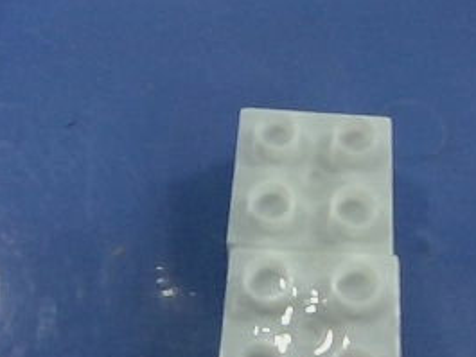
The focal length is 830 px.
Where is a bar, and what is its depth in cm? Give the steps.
Position in the image: (313, 268)
Edge pixels: (227, 275), (399, 288)
Apparent size = √((399 - 227)² + (288 - 275)²) = 172 px
Real size ≈ 3.1 cm
Distance from the camera = focal length · real size / apparent size = 830 · 3.1 / 172 = 15.0 cm
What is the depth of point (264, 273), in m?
0.15
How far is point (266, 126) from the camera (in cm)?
17.0
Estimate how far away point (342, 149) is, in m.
0.17
